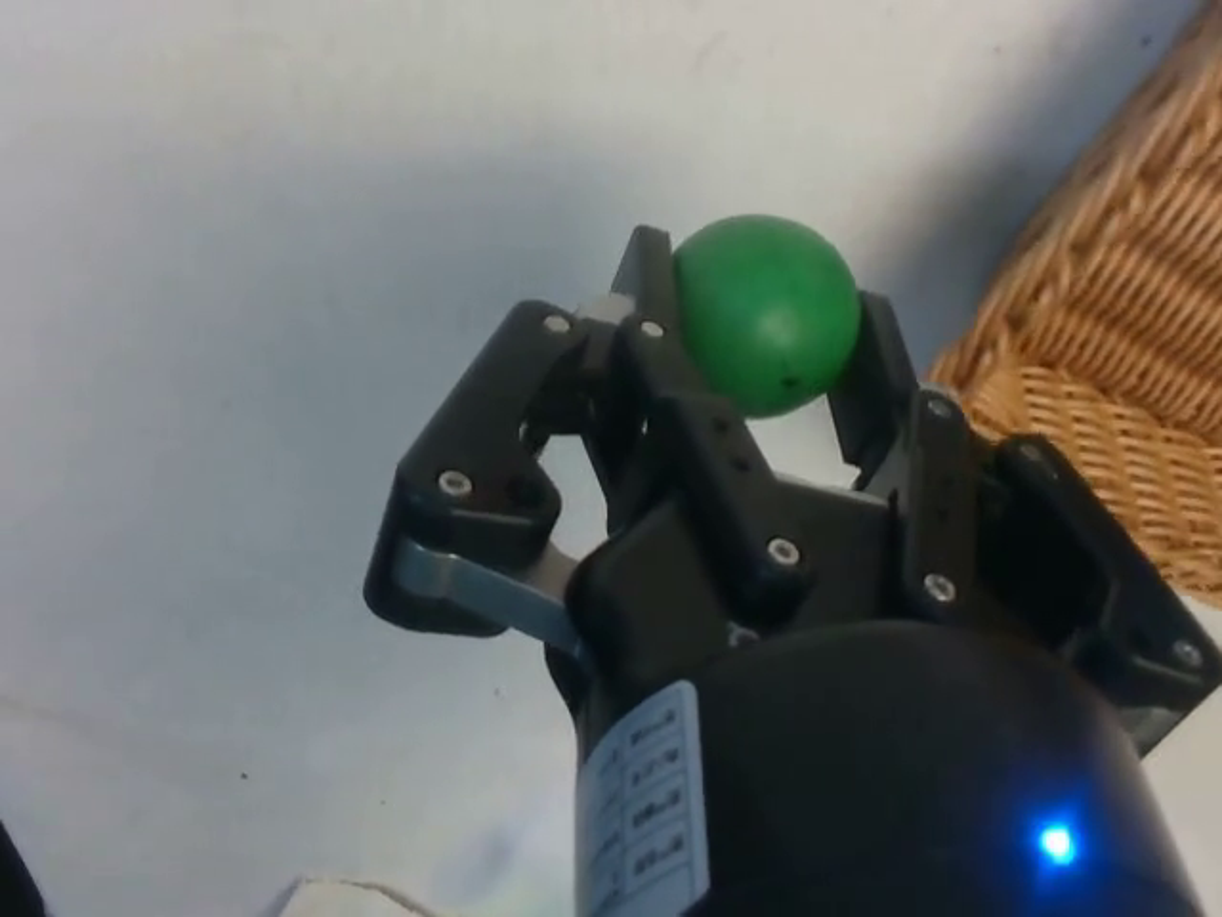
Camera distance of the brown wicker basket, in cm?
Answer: ~37.5 centimetres
